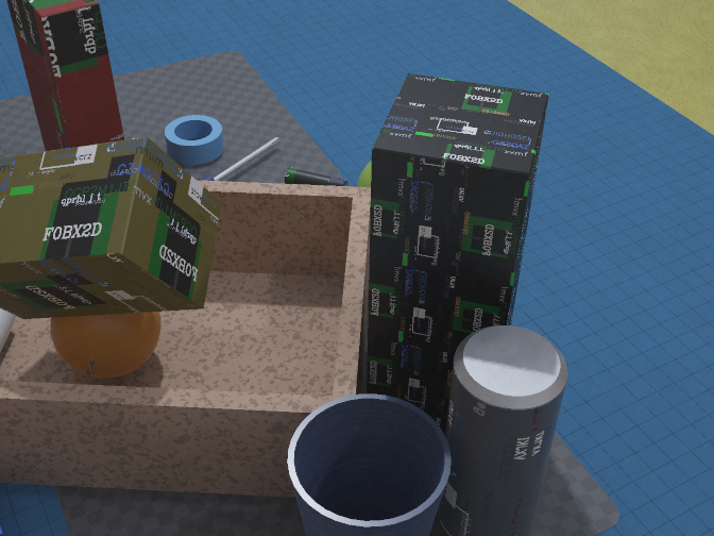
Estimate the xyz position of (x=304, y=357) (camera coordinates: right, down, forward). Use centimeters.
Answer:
(-3.5, 5.9, 60.5)

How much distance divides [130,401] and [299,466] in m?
0.101

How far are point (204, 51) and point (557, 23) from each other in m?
2.093

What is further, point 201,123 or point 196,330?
point 201,123

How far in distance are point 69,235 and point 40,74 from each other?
0.235 m

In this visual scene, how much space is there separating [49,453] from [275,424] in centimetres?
13.2

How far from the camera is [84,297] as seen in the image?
51.2 cm

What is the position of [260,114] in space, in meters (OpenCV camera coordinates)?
(-0.087, -0.140, 0.837)

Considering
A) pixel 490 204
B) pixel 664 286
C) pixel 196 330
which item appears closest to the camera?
pixel 490 204

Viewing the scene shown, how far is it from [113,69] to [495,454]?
0.622 meters

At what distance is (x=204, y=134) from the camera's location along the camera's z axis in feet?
2.630

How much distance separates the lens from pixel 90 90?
637mm

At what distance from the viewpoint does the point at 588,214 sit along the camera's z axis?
0.730 meters

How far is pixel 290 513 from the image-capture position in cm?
51.9

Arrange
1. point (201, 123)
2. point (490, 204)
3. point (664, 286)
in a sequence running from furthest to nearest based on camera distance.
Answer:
1. point (201, 123)
2. point (664, 286)
3. point (490, 204)

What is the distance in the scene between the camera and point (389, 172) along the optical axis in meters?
0.427

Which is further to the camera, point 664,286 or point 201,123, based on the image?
point 201,123

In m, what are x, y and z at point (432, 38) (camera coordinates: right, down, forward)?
(0.079, -0.237, 0.952)

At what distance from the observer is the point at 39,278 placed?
49.0 cm

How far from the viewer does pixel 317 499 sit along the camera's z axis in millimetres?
478

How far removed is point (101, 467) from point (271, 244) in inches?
7.94

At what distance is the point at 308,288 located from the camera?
656 mm
